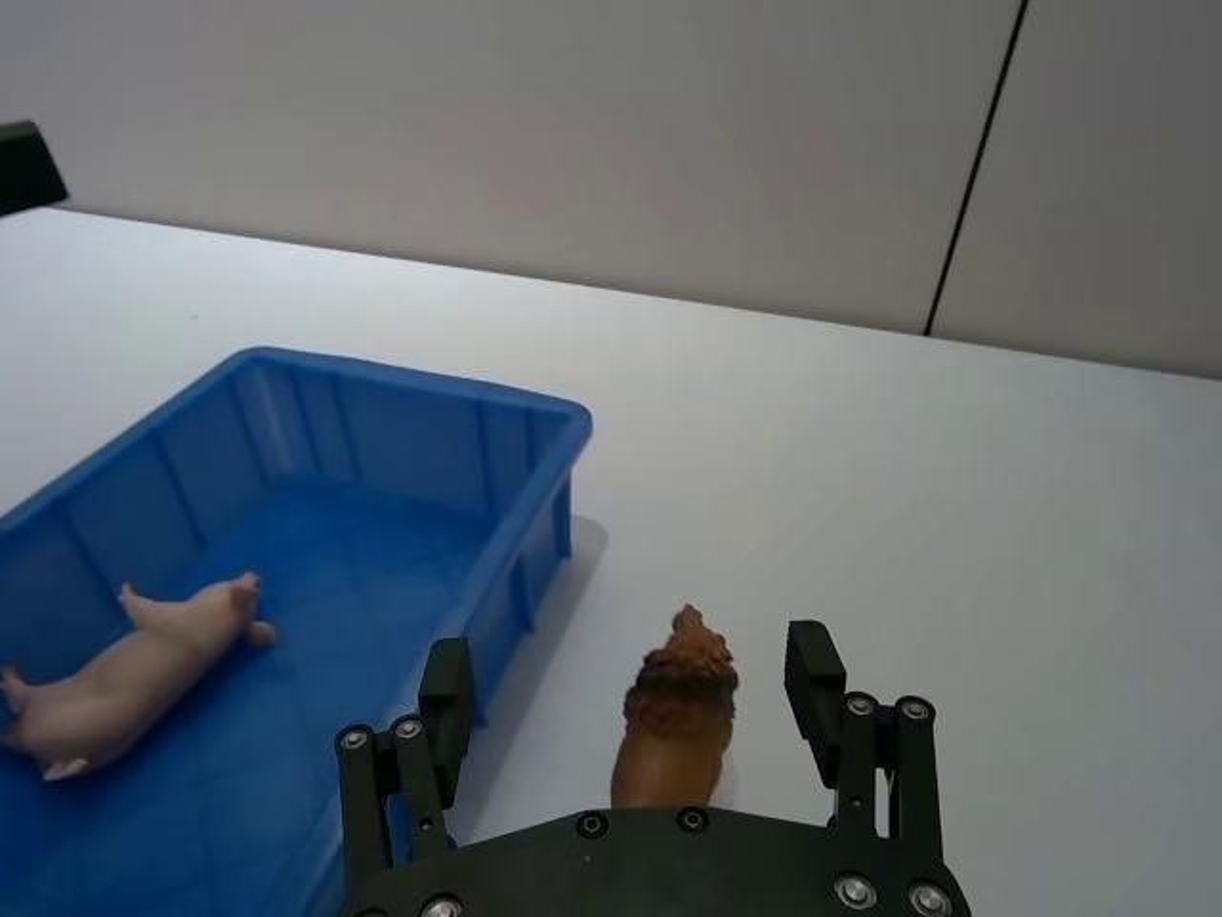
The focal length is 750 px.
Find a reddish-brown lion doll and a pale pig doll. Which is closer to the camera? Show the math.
Reddish-brown lion doll: at (673, 717), depth: about 21.9 cm
Pale pig doll: at (134, 660), depth: about 25.5 cm
Depths: 21.9 < 25.5
Answer: reddish-brown lion doll
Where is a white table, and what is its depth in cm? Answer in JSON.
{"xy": [898, 461], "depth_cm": 41.4}
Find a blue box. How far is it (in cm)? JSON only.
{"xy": [411, 381], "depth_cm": 33.9}
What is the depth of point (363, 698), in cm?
28.6
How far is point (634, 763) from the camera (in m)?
0.216
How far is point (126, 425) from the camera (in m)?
0.428
